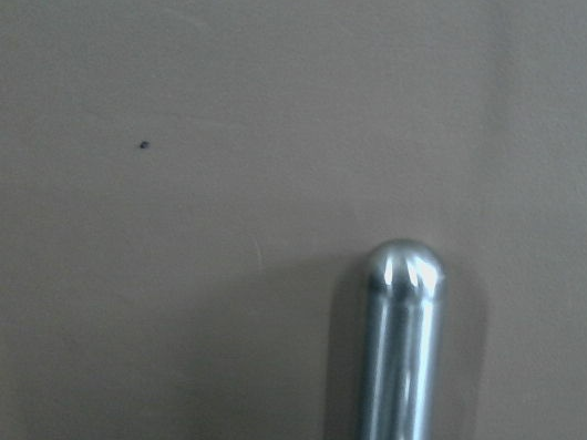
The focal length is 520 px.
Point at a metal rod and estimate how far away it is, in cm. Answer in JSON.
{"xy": [404, 286], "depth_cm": 15.3}
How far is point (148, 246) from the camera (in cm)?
16.9
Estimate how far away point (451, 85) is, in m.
0.140
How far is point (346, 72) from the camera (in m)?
0.144
